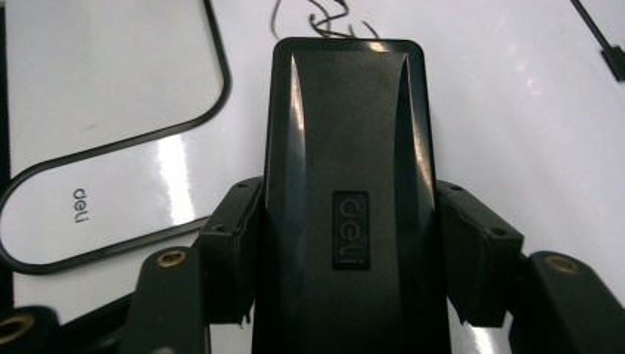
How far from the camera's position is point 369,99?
0.086m

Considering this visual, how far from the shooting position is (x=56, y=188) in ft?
0.393

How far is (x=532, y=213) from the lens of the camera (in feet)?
0.382

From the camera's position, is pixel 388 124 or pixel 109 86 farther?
pixel 109 86

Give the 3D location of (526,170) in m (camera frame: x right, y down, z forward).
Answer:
(0.082, -0.002, 0.121)

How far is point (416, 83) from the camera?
0.088m

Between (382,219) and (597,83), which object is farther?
(597,83)

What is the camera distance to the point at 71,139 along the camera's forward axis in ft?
0.420

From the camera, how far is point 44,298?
0.109 meters

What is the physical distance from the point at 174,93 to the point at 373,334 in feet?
0.389

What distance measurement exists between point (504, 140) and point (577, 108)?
1.39 inches

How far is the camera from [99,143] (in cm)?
12.7

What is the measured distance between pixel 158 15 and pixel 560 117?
0.180 m

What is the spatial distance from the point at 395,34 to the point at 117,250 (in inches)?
5.52

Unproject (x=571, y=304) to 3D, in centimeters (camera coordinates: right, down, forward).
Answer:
(4.1, 2.0, 5.0)

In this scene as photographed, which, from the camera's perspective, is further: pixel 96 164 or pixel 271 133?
pixel 96 164

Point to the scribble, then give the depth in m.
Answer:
(325, 22), 0.142 m

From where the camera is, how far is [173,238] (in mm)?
114

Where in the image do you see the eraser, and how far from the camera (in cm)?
(347,148), 8.2 cm
